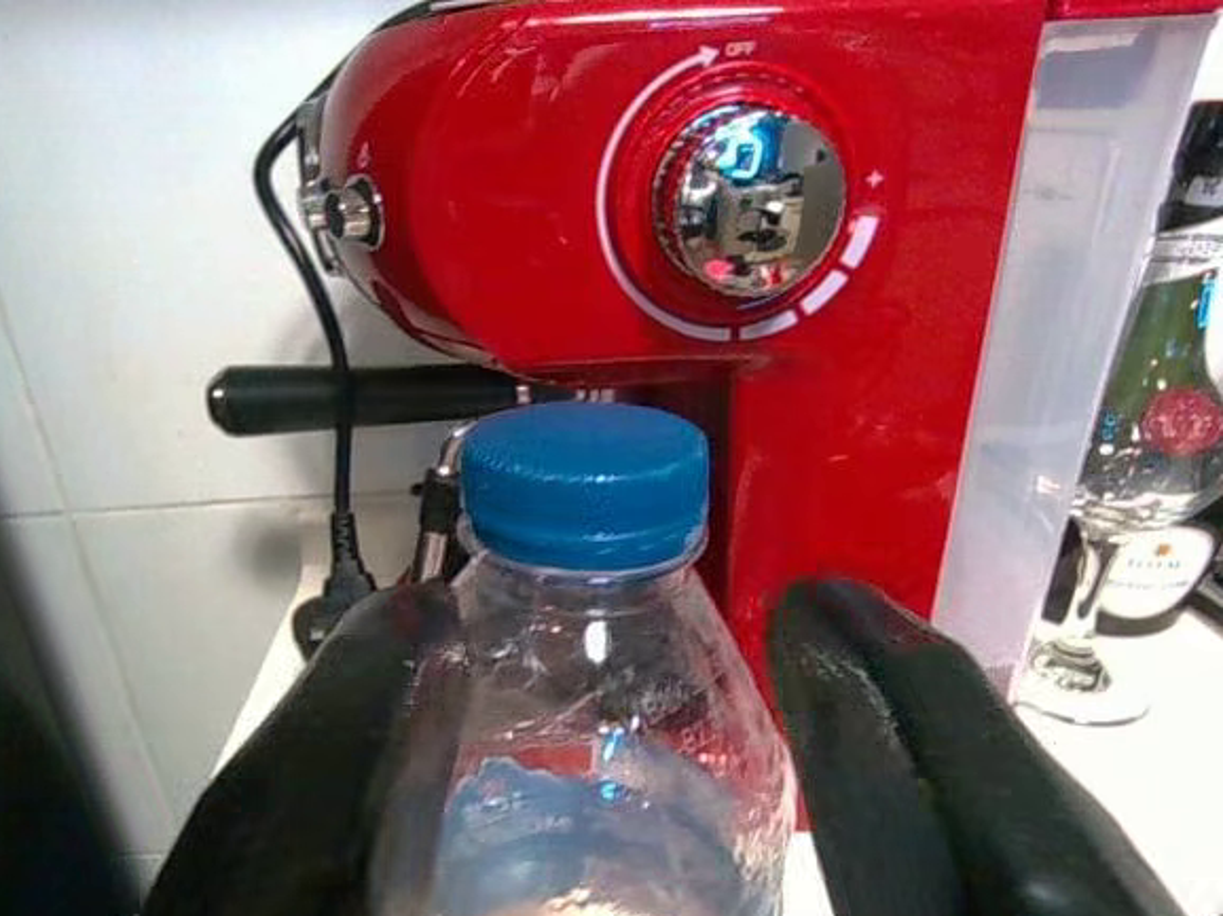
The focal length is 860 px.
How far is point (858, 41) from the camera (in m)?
0.20
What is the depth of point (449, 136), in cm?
21.1
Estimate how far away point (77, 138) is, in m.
0.41
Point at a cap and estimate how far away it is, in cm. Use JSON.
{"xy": [587, 481], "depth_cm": 9.4}
